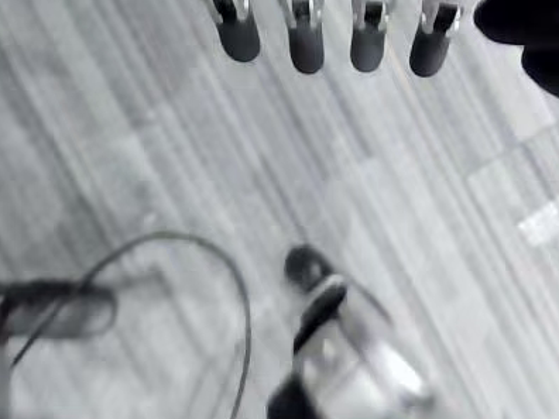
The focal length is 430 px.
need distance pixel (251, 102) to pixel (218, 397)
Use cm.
Roughly 37.9 cm.
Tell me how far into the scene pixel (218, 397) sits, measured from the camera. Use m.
Depth: 0.568 m.
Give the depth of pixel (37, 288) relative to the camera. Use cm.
I'd say 55.6 cm.
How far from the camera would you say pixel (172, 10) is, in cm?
Roughly 57.0 cm.
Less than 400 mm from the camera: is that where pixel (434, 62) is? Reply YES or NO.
YES
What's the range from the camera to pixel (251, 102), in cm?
58.0 cm, roughly.
